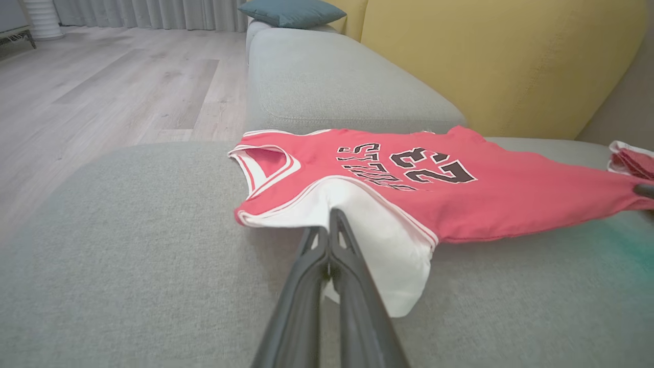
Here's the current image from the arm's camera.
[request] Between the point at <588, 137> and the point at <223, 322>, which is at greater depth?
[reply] The point at <588, 137>
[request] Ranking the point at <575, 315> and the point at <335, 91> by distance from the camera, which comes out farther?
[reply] The point at <335, 91>
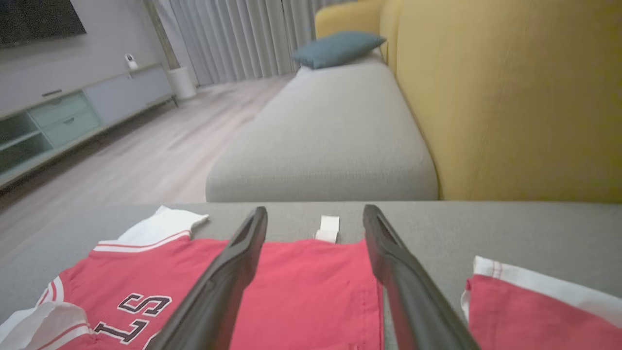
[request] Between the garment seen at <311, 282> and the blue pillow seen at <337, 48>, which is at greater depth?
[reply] The blue pillow
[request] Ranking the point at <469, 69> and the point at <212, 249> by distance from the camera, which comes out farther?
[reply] The point at <469, 69>
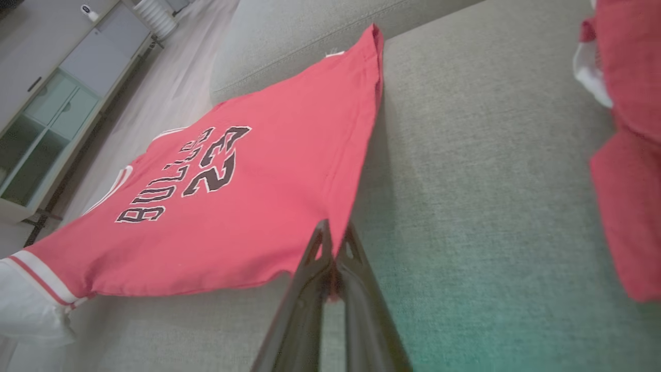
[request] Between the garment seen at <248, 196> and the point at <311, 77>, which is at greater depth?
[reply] The point at <311, 77>
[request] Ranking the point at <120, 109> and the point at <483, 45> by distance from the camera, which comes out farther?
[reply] The point at <120, 109>
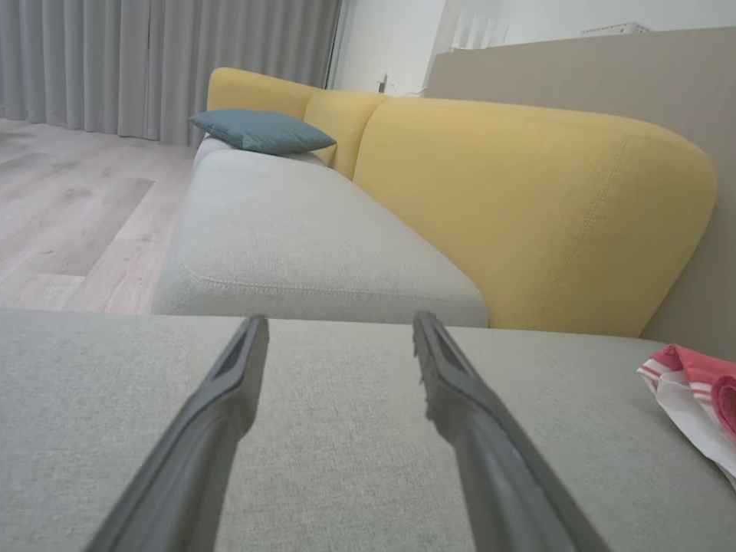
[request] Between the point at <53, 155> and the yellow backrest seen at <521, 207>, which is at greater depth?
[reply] The point at <53, 155>
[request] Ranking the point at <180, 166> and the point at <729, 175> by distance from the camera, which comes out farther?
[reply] The point at <180, 166>
